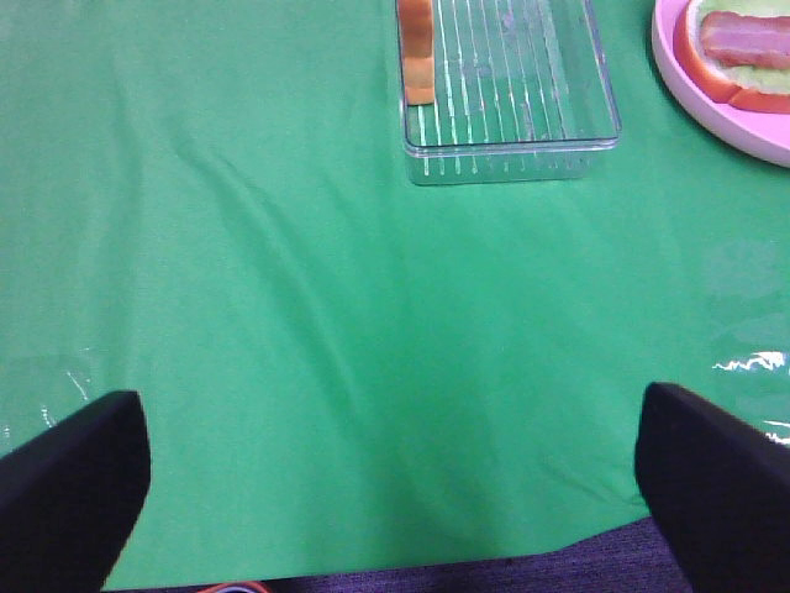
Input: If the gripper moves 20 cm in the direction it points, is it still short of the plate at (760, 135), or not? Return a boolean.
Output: True
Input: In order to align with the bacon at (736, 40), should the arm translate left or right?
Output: right
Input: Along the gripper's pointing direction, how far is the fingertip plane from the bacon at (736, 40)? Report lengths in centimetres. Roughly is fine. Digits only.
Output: 35
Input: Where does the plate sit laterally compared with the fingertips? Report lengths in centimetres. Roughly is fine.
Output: right 24
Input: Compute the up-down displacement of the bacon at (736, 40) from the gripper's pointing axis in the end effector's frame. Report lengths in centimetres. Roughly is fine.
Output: up 7
